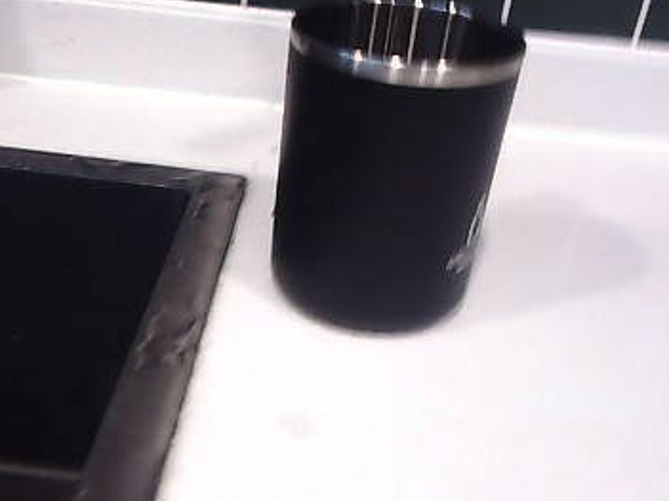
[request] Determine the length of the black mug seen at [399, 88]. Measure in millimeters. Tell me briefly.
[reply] In real life, the black mug seen at [399, 88] is about 130 millimeters long.
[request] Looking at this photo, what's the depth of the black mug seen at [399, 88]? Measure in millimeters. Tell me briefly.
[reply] Looking through the camera, the black mug seen at [399, 88] is about 284 millimeters away.
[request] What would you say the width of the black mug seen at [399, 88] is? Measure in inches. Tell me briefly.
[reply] Edge to edge, the black mug seen at [399, 88] spans 3.1 inches.
